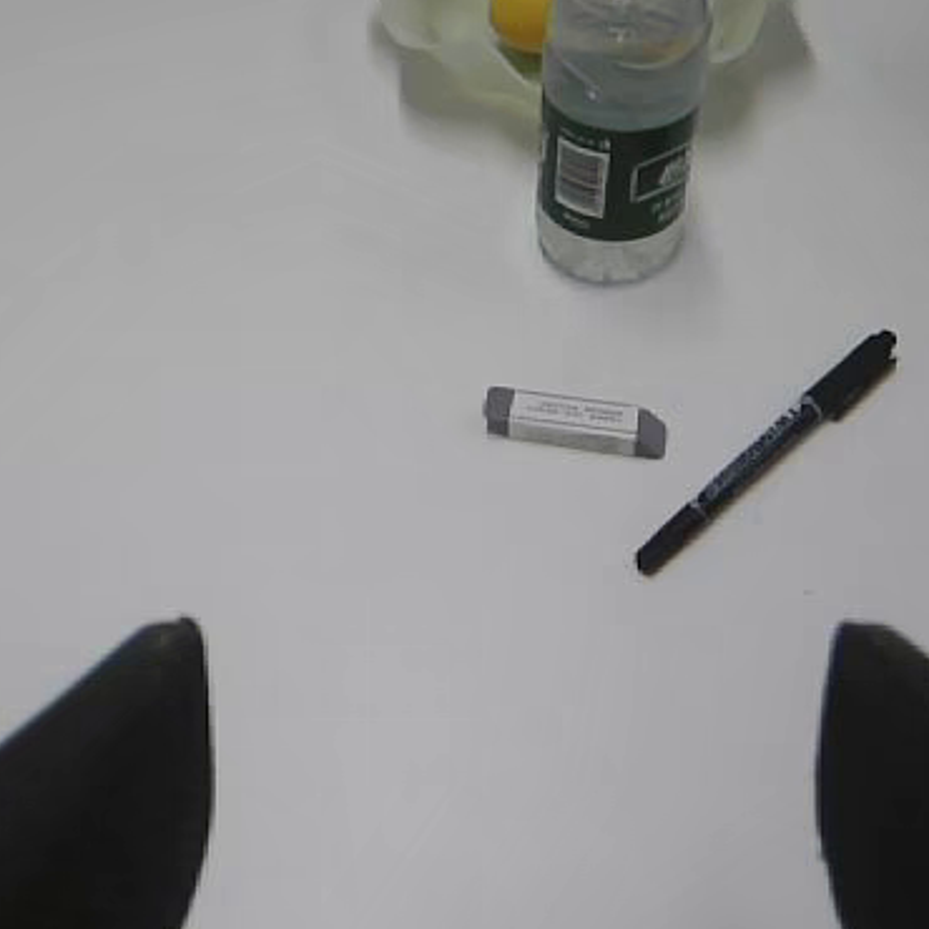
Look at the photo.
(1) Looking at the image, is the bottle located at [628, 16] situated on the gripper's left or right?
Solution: right
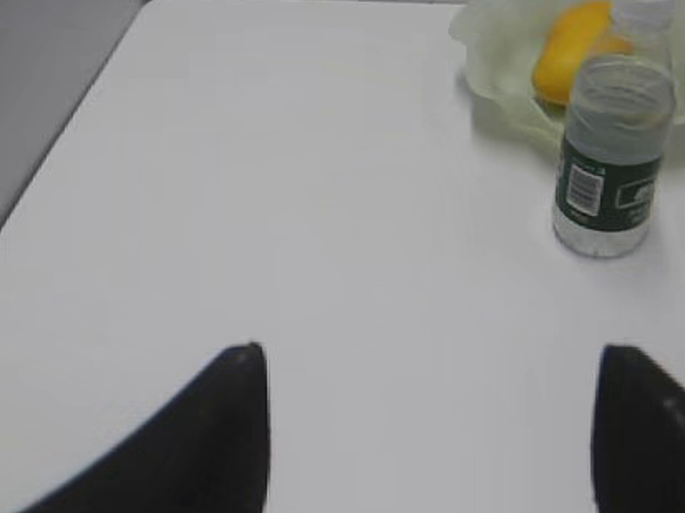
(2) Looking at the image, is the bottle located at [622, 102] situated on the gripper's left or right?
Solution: right
